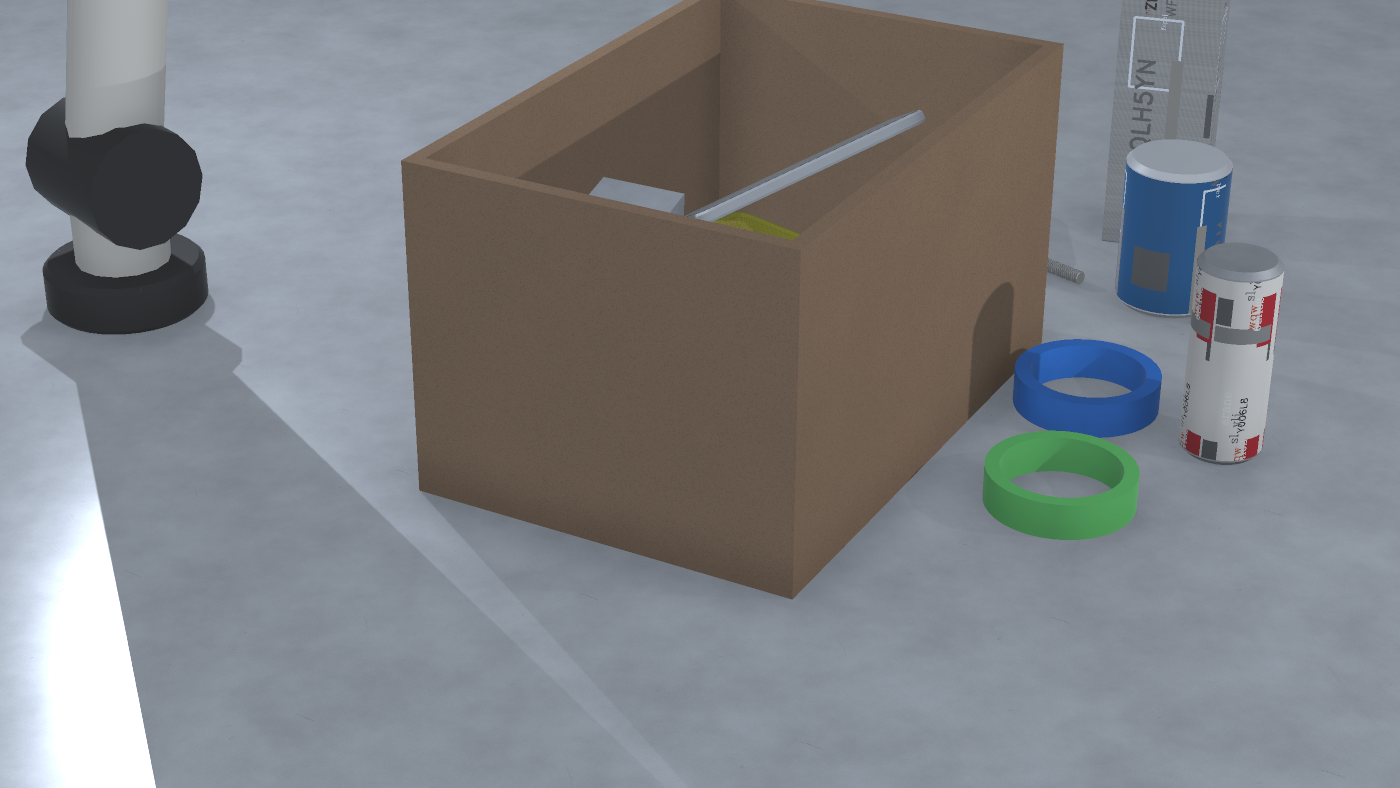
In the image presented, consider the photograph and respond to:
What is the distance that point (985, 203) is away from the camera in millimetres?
1568

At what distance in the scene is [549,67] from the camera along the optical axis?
2227mm

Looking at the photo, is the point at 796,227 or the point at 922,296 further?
the point at 796,227

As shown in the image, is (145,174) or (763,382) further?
(145,174)

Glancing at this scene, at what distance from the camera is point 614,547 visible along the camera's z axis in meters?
1.486

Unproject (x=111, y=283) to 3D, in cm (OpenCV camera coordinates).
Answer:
(-40.9, -7.7, 173.3)

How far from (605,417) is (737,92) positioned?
1.283ft

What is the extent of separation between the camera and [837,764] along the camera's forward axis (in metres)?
1.293

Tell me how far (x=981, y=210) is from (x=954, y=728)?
383 millimetres

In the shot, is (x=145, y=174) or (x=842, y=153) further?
(x=145, y=174)

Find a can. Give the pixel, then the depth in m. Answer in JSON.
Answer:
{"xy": [1169, 222], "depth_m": 1.733}

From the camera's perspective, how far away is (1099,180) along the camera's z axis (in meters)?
1.997

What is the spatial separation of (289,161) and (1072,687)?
92.7 cm

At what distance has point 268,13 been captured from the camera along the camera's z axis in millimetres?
2356

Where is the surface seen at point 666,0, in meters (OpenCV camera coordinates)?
(-0.032, -0.378, 2.394)

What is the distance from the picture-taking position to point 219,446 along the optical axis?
159.6 cm

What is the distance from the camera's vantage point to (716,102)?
1.763 m

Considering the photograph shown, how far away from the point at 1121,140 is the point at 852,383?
50.1cm
